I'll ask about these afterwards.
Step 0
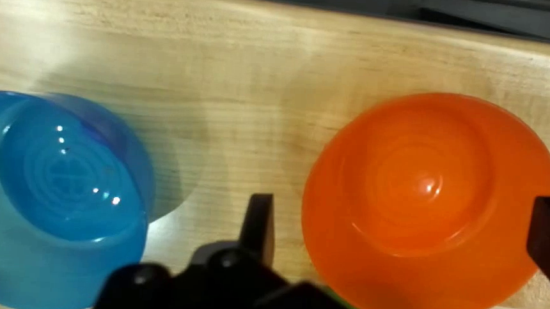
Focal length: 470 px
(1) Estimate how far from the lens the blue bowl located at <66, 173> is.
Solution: About 27.6 cm.
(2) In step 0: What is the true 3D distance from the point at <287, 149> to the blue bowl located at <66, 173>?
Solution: About 12.5 cm.
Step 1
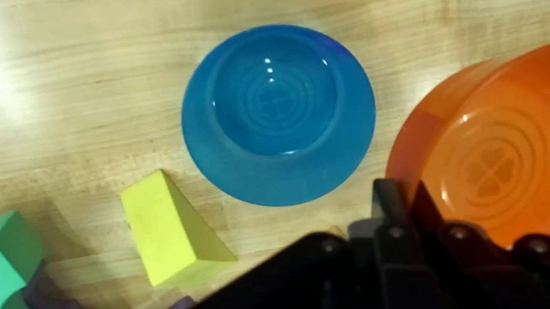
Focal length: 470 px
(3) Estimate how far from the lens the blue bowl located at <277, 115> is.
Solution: About 33.3 cm.
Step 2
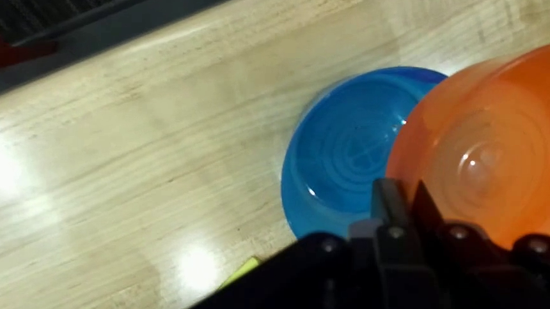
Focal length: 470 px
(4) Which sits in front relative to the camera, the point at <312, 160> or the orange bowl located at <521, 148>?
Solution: The orange bowl located at <521, 148>.
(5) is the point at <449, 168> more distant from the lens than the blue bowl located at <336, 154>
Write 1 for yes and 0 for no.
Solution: 0
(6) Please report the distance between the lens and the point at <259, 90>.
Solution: About 26.6 cm.
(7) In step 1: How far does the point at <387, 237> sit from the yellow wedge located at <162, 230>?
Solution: About 24.2 cm.
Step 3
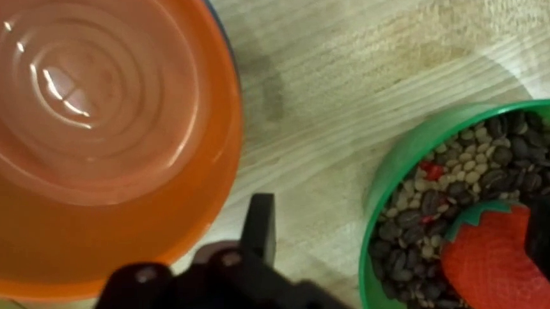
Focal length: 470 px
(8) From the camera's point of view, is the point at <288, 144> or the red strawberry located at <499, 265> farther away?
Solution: The point at <288, 144>.
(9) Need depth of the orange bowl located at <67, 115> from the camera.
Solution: About 18.4 cm.
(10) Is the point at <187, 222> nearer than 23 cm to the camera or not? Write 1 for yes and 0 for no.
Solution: 1
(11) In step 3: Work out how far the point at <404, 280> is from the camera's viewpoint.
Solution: About 19.7 cm.
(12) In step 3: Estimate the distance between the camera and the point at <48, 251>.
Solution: About 17.1 cm.
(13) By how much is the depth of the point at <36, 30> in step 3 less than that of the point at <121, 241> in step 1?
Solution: 20.1 cm.
